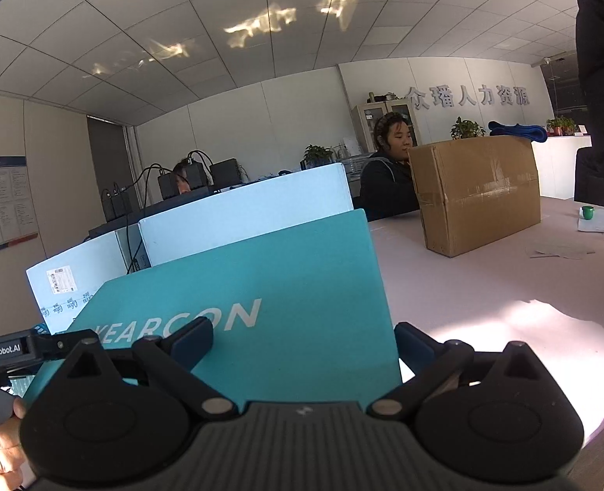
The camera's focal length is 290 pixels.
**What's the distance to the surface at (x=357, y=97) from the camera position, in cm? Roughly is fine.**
Approximately 378 cm.

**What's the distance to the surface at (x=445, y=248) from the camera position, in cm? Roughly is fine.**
Approximately 65 cm.

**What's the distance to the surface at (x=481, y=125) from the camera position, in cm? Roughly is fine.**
Approximately 380 cm.

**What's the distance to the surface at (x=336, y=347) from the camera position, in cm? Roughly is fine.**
Approximately 11 cm.

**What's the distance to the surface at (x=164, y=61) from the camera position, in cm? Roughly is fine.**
Approximately 231 cm.

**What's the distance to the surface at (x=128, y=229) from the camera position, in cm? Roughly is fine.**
Approximately 61 cm.

